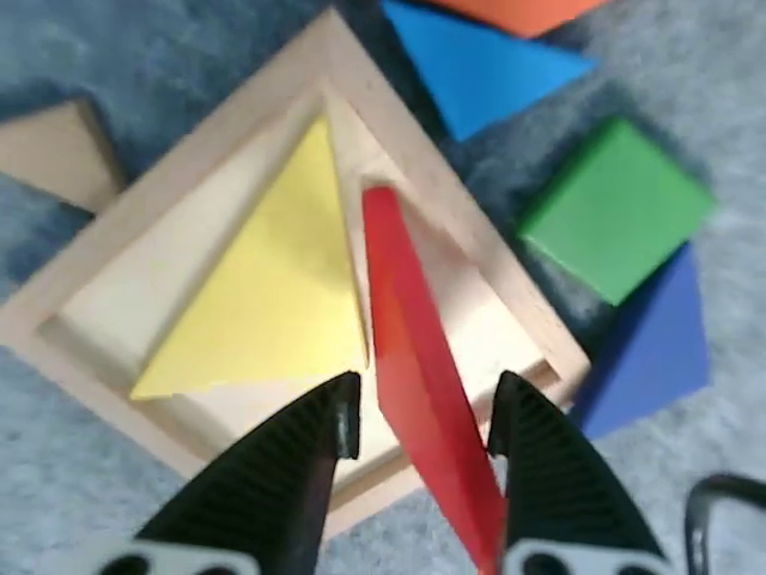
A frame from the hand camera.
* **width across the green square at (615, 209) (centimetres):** 3.5
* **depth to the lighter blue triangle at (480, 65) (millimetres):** 116
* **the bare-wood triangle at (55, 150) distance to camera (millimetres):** 127
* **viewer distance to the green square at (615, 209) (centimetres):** 12.9
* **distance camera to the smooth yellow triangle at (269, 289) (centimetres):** 14.2
